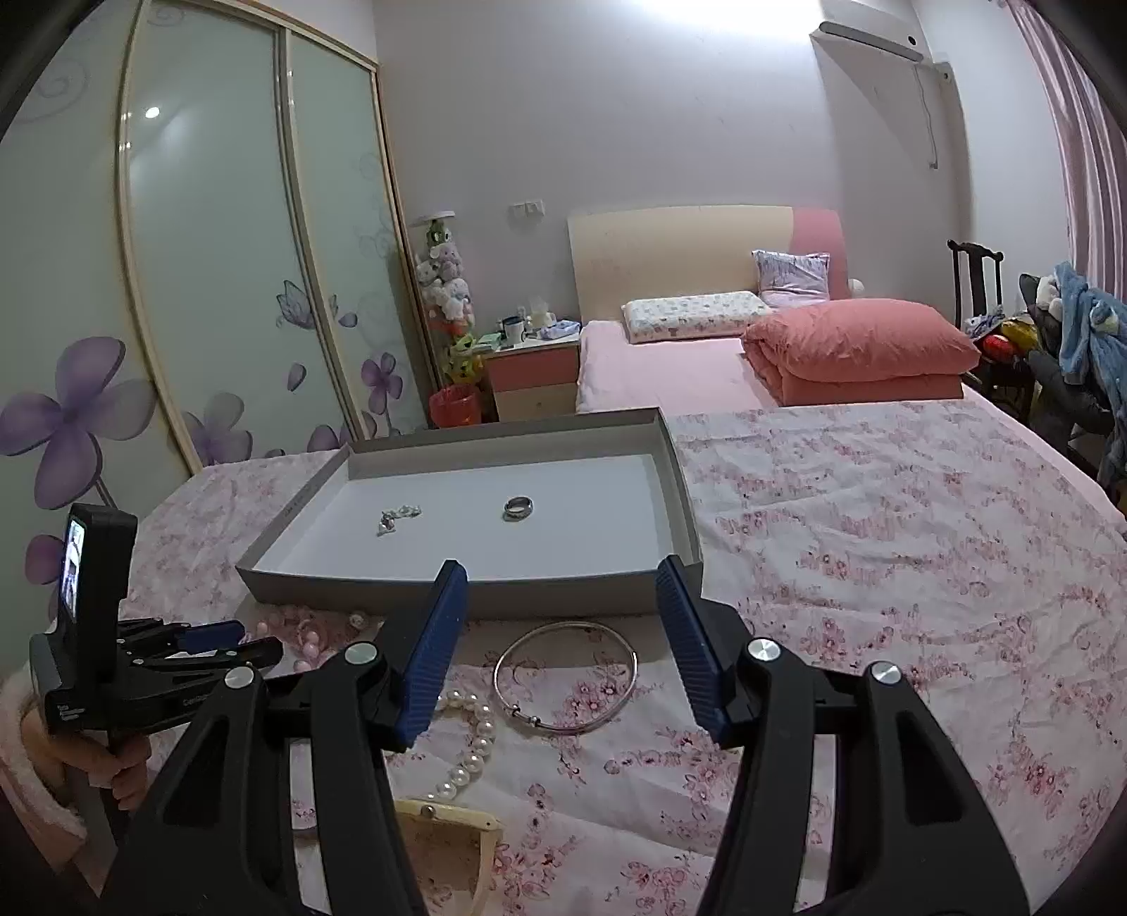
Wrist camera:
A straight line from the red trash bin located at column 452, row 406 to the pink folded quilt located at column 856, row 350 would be 1.651 m long.
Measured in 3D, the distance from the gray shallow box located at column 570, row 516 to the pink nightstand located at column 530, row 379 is 1.749 m.
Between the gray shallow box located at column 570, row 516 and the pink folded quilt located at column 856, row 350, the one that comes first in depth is the gray shallow box.
